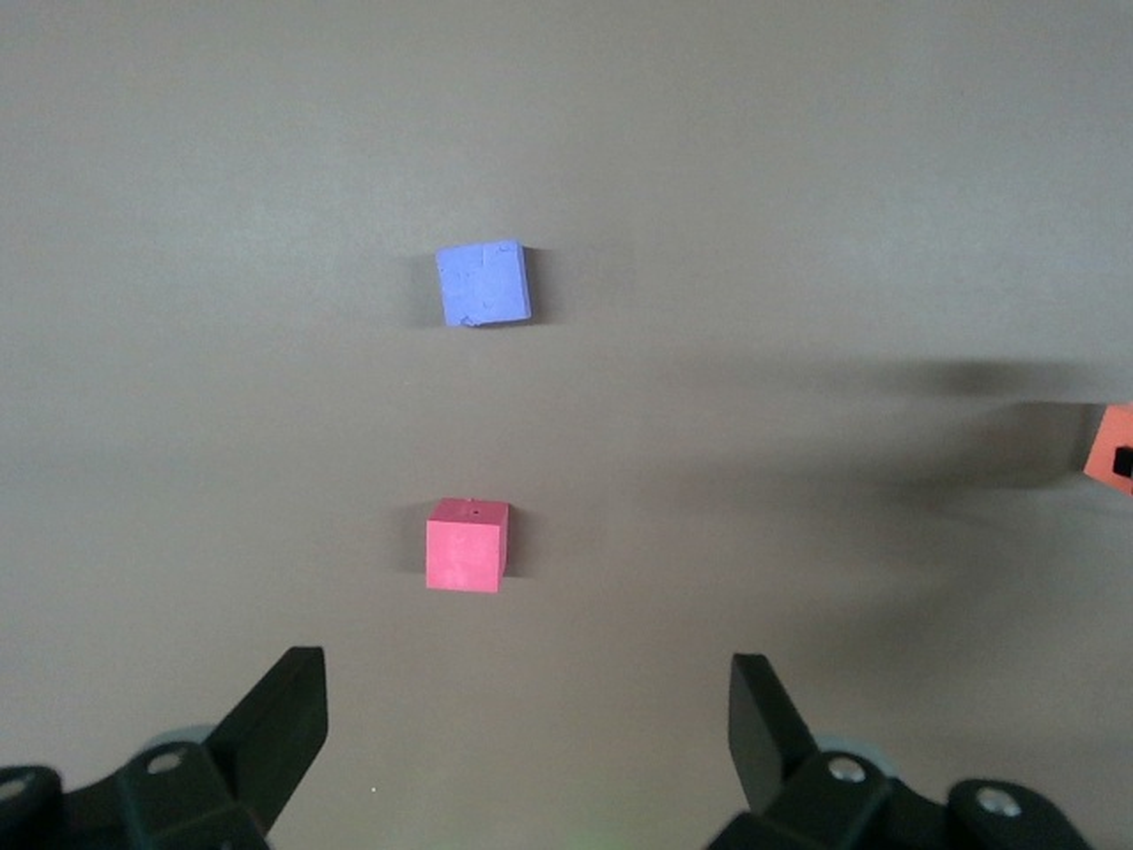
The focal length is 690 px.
Prompt: If a reach ended at the pinkish-red cube located at (466, 535) instead of the orange block located at (1103, 470), which way must the arm go to fix it, left or right?
A: left
B: right
Response: B

Prompt: Which image direction, right or left, takes a centred tool toward the orange block located at (1103, 470)?
A: right
B: left
Response: A

